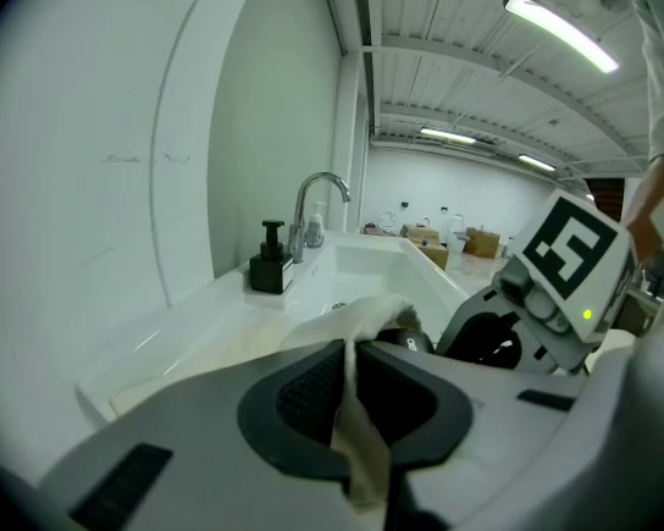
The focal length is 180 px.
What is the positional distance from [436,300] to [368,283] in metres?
0.350

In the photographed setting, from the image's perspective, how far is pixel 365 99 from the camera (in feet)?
7.142

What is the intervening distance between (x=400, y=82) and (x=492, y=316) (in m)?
3.464

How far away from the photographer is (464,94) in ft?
5.651

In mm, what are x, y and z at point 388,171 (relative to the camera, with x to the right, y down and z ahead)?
(1423, -2396, 4175)

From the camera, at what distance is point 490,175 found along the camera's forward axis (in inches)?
140.40

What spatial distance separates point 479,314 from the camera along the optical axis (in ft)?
0.460

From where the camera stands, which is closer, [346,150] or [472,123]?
[346,150]

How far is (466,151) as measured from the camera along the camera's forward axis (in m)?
3.418

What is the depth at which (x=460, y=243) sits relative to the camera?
3951mm

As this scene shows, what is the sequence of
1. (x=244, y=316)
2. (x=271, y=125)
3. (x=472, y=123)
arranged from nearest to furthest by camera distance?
(x=244, y=316) < (x=271, y=125) < (x=472, y=123)

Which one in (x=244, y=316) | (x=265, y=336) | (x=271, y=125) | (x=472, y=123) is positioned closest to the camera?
(x=265, y=336)

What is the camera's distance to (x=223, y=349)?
23.8 centimetres

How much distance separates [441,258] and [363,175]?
6.860 ft

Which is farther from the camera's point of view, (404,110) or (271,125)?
(404,110)

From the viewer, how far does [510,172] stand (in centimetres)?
336.1

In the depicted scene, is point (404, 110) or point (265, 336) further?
point (404, 110)

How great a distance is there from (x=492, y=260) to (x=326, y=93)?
193.19 inches

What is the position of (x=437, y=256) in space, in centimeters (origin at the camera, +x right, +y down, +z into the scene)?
(156.0, -10.9, 246.3)

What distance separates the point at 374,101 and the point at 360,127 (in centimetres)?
73.8

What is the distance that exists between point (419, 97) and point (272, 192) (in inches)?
134.35

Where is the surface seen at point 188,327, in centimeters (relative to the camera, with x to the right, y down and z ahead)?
(-20.6, 9.2, 22.7)

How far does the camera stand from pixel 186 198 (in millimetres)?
218
